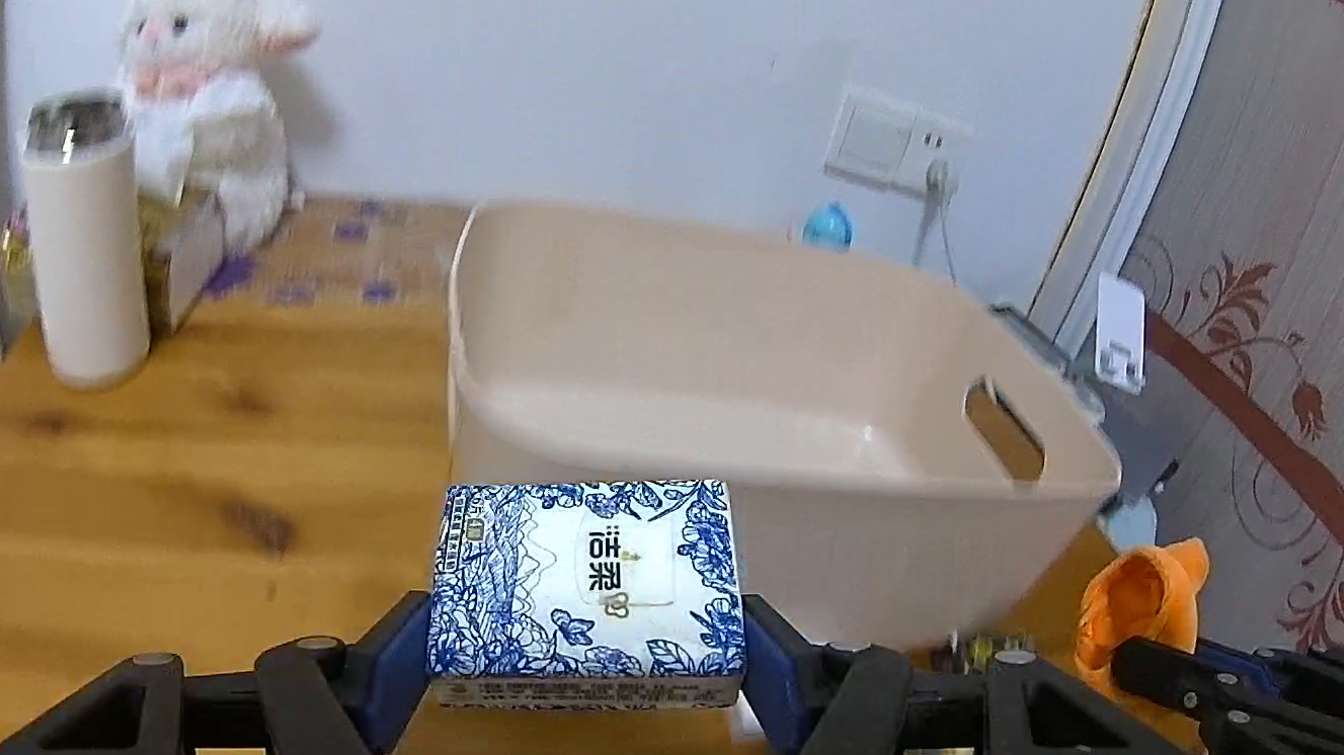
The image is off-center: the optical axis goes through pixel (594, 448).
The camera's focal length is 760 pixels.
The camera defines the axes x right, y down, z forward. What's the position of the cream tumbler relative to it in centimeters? [-25.2, -14.3, 29.0]
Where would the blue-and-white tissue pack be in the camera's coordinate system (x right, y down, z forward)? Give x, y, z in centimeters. [-0.3, 3.1, 13.6]
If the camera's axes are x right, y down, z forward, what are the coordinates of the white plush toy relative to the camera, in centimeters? [-26.7, -27.7, 41.6]
